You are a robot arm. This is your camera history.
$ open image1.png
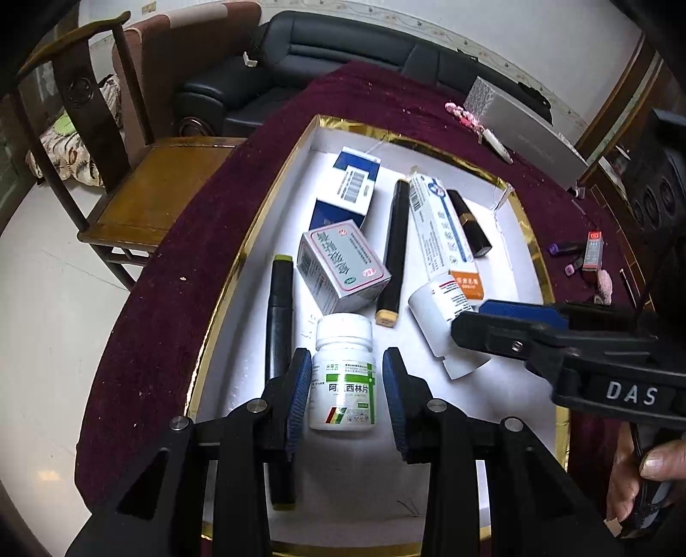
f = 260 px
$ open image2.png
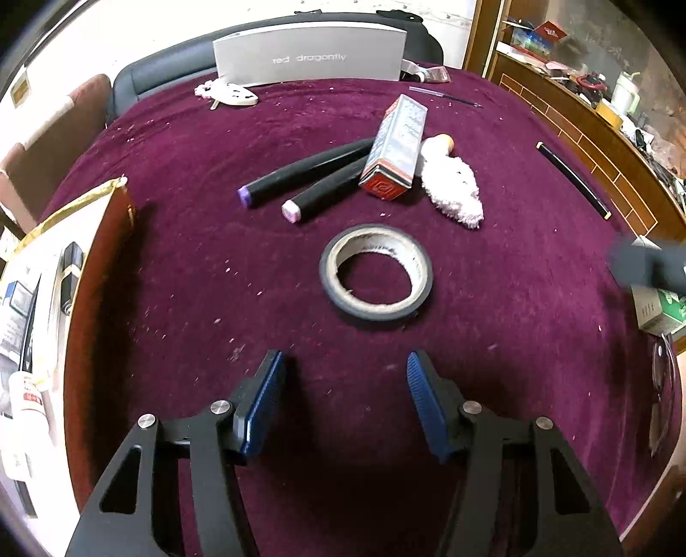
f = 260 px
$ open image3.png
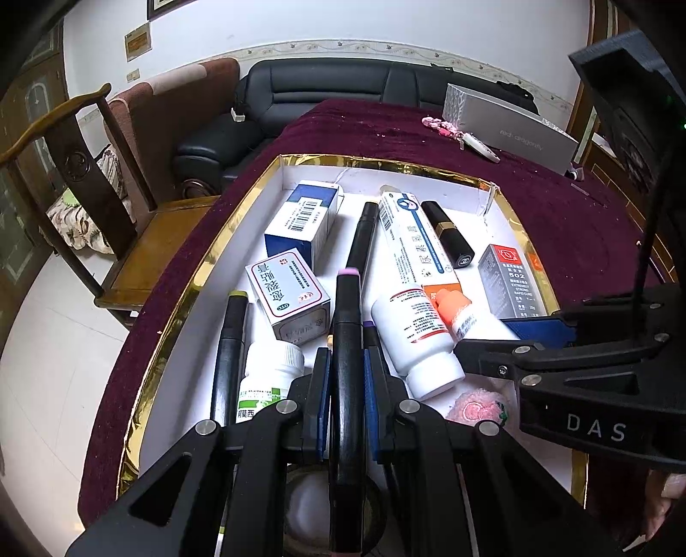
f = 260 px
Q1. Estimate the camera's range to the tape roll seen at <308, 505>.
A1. around 9.6 centimetres

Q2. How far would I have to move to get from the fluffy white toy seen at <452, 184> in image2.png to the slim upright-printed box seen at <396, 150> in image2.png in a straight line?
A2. around 4.5 centimetres

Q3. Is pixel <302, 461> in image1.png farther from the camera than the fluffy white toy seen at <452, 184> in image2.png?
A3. no

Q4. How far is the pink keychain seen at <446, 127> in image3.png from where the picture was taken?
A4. around 43.2 centimetres

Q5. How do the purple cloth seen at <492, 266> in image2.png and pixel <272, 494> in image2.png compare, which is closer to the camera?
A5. pixel <272, 494> in image2.png

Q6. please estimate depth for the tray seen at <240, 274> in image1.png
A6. around 13.1 centimetres

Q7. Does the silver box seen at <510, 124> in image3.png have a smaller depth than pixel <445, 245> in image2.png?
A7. no

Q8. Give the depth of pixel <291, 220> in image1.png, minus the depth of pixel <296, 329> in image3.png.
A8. 5.3 centimetres

